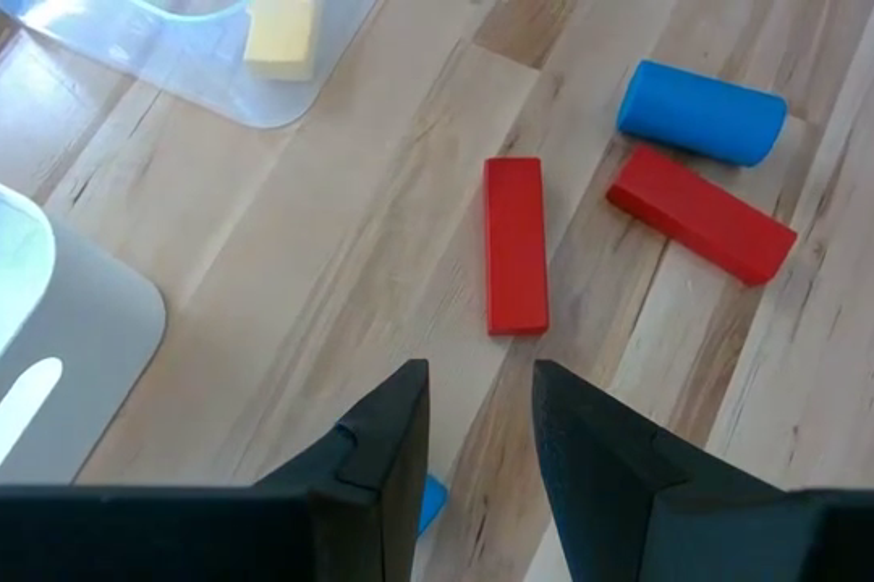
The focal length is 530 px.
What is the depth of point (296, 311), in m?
0.230
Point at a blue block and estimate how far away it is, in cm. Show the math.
Pixel: (687, 110)
Edges: (626, 94), (777, 136)
Apparent size = √((777 - 626)² + (136 - 94)²) = 157 px
Real size ≈ 6.4 cm
Depth = focal length × real size / apparent size = 530 × 6.4 / 157 = 21.6 cm
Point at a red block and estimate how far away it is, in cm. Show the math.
Pixel: (730, 233)
Edges: (624, 169), (780, 263)
Apparent size = √((780 - 624)² + (263 - 169)²) = 182 px
Real size ≈ 7.5 cm
Depth = focal length × real size / apparent size = 530 × 7.5 / 182 = 21.8 cm
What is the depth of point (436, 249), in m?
0.236
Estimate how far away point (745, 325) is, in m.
0.224
